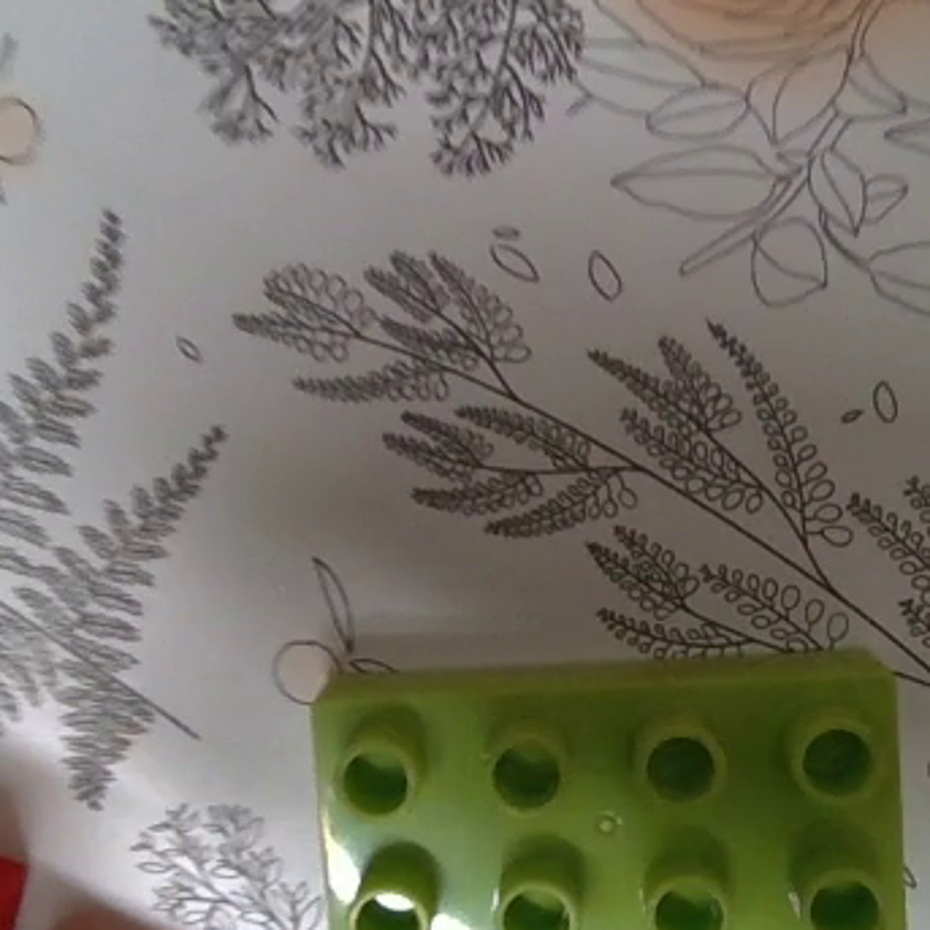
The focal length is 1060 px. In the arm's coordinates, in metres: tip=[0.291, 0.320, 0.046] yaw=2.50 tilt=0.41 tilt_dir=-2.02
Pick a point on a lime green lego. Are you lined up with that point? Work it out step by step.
Lime green lego: pixel (703, 806)
Going straight down, the gripper lands at: (492, 761)
Offset right in the picture ≈ 0.023 m
Offset up in the picture ≈ -0.005 m
Picture right, in the arm's axes = (cos(yaw), sin(yaw)) = (cos(2.50), sin(2.50)) = (-0.801, 0.598)
Picture up, in the arm's axes = (-sin(yaw), cos(yaw)) = (-0.598, -0.801)
Move = offset right × picture right + offset up × picture up = 0.023 × (-0.801, 0.598) + (-0.005) × (-0.598, -0.801) = (-0.015, 0.018) m
Target = tip + move = (0.291, 0.320) + (-0.015, 0.018) = (0.276, 0.338) m
Distance to move = √((-0.015)² + 0.018²) = 0.023 m
Lined up (within 0.02 m)? 0.023 ≥ 0.02, so no
